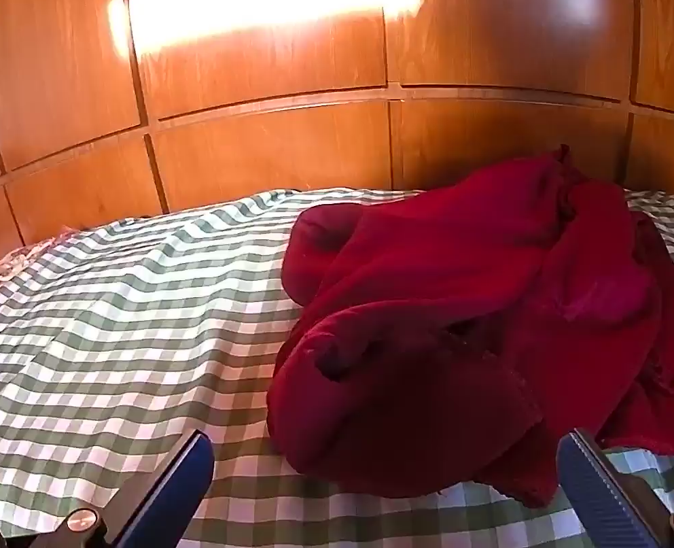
distance from camera to the spot at pixel (237, 177): 64.6 centimeters
the spot at pixel (28, 336) distance from viewpoint: 35.5 centimeters
Euclidean the spot at pixel (187, 539)–the spot at pixel (240, 45): 60.2 centimeters
